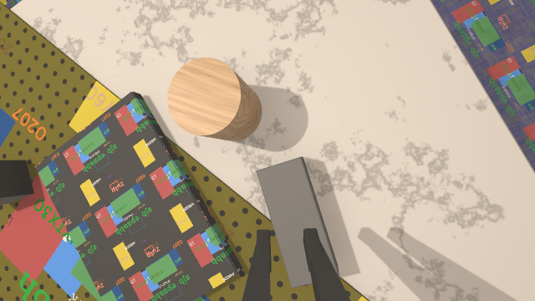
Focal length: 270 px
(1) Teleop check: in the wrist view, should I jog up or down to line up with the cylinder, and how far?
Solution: 2.1 inches up
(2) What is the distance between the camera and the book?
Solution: 9.4 inches
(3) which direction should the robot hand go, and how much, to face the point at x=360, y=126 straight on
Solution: 2.7 inches right; 1.0 inches up
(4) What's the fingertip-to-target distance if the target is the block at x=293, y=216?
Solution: 2.5 inches
